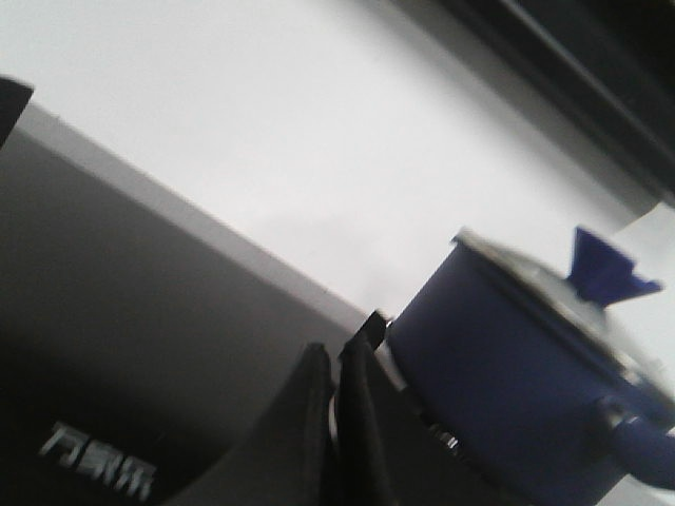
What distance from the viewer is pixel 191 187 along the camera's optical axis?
1.769 feet

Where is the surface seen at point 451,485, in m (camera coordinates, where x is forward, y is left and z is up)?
(0.060, -0.013, -0.029)

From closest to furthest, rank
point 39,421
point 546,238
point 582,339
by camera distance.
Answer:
point 39,421
point 582,339
point 546,238

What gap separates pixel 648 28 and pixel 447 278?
40.9cm

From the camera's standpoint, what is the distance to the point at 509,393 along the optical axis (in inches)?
10.67

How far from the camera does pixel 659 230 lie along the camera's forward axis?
634mm

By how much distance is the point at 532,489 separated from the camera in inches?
10.68

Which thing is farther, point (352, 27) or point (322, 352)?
point (352, 27)

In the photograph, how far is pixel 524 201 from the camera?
1.959 ft

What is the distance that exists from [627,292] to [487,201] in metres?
0.292

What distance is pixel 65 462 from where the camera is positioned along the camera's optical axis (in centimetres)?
20.0

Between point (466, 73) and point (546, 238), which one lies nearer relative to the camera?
point (466, 73)

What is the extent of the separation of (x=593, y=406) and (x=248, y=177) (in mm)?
388

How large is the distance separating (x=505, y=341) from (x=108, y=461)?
19.6 centimetres

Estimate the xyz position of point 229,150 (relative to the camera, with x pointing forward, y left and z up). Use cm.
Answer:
(53.3, 11.1, 8.4)

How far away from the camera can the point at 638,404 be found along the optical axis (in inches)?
10.07

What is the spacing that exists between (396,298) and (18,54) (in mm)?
457

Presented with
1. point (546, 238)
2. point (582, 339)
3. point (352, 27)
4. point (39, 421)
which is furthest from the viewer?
point (546, 238)

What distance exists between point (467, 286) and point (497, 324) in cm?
3.0

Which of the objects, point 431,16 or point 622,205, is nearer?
point 431,16

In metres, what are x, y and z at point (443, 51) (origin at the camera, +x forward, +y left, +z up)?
(0.534, -0.108, 0.185)

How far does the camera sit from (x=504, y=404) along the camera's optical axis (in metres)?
0.271

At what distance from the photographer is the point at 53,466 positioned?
0.195m
